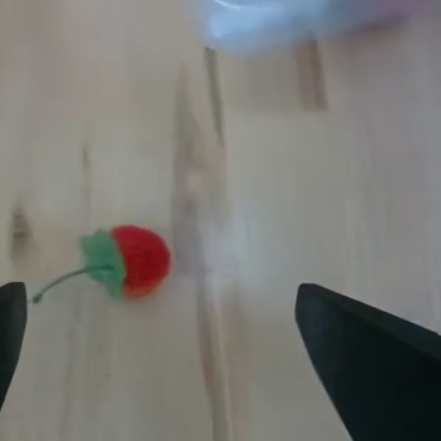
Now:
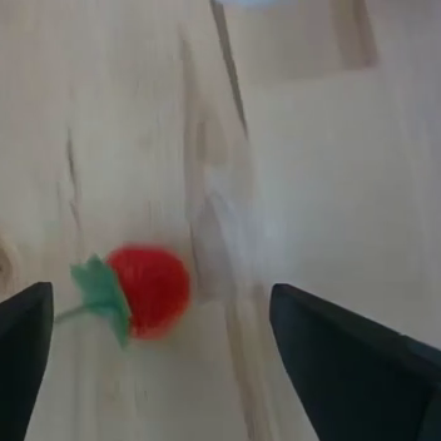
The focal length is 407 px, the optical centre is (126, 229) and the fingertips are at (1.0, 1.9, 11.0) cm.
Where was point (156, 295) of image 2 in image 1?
[144, 263]
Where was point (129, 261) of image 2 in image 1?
[126, 235]
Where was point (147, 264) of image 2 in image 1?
[139, 240]
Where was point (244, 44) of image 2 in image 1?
[229, 81]
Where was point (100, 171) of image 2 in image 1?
[108, 166]
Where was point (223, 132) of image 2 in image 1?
[205, 147]
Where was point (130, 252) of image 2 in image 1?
[127, 229]
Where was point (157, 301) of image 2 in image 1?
[144, 268]
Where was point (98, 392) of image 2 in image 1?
[90, 338]
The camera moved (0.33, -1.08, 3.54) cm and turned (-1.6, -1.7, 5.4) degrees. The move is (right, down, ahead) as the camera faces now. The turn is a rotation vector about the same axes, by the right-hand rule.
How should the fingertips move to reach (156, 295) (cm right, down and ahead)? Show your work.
Same point in image 1: (144, 263)
Lens distortion: small
Corrected for the turn = (144, 263) rotated by (1.6, 1.7, -5.4) degrees = (159, 249)
Parallax in y = 249 - 295 = -46 px
Pixels from centre = 249 - 229 = 20 px
Depth = (focal length * move down - pixels from centre * move ahead) / parallax = (407 * (-1.08) - 20 * 3.54) / (-46) = (-439.56 - 70.8) / (-46) = -510.36 / (-46) = 11.1 cm
Right of the camera = (x - centre x) * depth / focal length = (156 - 126) * 11.1 / 407 = 0.8 cm
Down from the camera = (y - centre y) * depth / focal length = (295 - 229) * 11.1 / 407 = 1.8 cm
From the fingertips = (right, down, depth) - fingertips = (0.8, 1.8, 11.1) - (1.0, 1.9, 11.0) = (-0.2, -0.1, 0.1) cm
Between the fingers? yes
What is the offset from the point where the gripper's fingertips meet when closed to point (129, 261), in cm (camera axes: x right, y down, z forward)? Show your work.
Same point in image 1: (126, 235)
Lens distortion: small
Corrected for the turn = (126, 235) rotated by (1.6, 1.7, -5.4) degrees = (138, 223)
Parallax in y = 223 - 261 = -38 px
Pixels from centre = 223 - 229 = -6 px
Depth = (focal length * move down - pixels from centre * move ahead) / parallax = (407 * (-1.08) - (-6) * 3.54) / (-38) = (-439.56 - (-21.24)) / (-38) = -418.32 / (-38) = 11.0 cm
Right of the camera = (x - centre x) * depth / focal length = (129 - 126) * 11.0 / 407 = 0.1 cm
Down from the camera = (y - centre y) * depth / focal length = (261 - 229) * 11.0 / 407 = 0.9 cm
From the fingertips = (right, down, depth) - fingertips = (0.1, 0.9, 11.0) - (1.0, 1.9, 11.0) = (-0.9, -1.0, 0.0) cm
Between the fingers? yes
